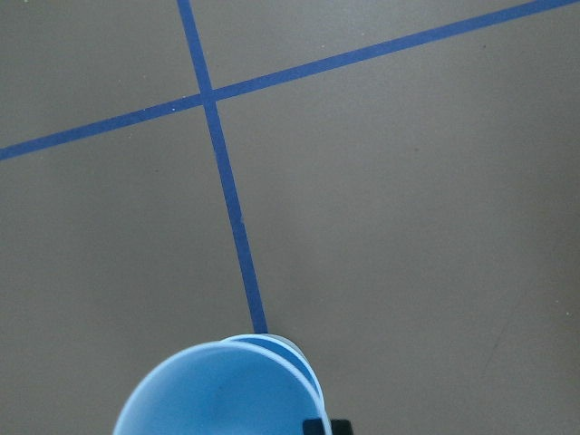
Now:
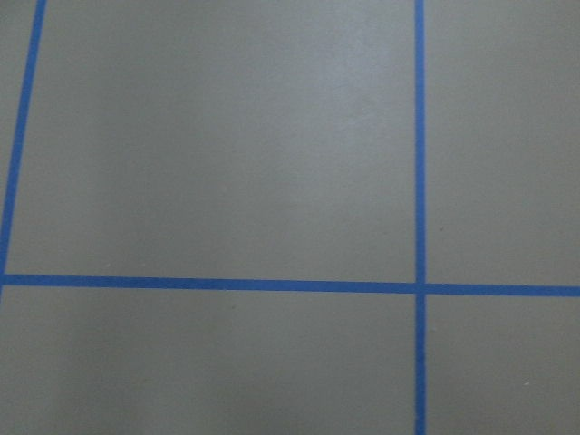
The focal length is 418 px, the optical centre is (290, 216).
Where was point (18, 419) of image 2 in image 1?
[291, 233]
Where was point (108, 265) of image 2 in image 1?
[327, 46]
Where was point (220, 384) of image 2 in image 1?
[507, 131]
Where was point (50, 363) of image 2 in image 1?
[304, 166]
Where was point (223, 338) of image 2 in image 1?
[490, 82]
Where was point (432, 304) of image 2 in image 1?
out of view
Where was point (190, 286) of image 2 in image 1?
[430, 40]
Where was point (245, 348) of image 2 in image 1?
[520, 85]
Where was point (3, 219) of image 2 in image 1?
[193, 36]
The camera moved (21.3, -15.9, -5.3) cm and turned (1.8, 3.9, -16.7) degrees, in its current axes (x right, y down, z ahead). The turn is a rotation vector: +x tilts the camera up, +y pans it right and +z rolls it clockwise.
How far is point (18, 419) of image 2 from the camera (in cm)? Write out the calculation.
Match in image 1: (291, 233)
Lens distortion: small
Without the rotation = (291, 233) rotated by (-1.8, -3.9, 16.7) degrees = (256, 241)
Disparity in x = 256 - 18 = 238 px
Pixels from centre = 256 - 290 = -34 px
Depth = (focal length * move right - pixels from centre * move ahead) / disparity = (418 * 21.3 - (-34) * (-5.3)) / 238 = (8903.4 - 180.2) / 238 = 8723.2 / 238 = 36.7 cm
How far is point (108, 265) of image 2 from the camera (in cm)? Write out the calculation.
Match in image 1: (327, 46)
Lens distortion: small
Without the rotation = (327, 46) rotated by (-1.8, -3.9, 16.7) degrees = (343, 75)
Disparity in x = 343 - 108 = 235 px
Pixels from centre = 343 - 290 = 53 px
Depth = (focal length * move right - pixels from centre * move ahead) / disparity = (418 * 21.3 - 53 * (-5.3)) / 235 = (8903.4 - (-280.9)) / 235 = 9184.3 / 235 = 39.1 cm
